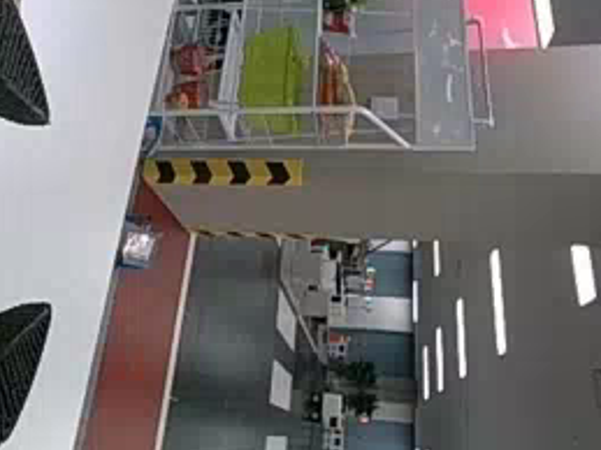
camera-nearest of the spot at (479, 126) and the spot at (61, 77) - the spot at (61, 77)
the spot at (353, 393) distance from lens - 12.77 m
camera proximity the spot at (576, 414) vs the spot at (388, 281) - the spot at (576, 414)
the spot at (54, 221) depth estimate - 0.46 m
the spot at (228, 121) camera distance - 2.22 m
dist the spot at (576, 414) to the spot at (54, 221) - 4.63 m
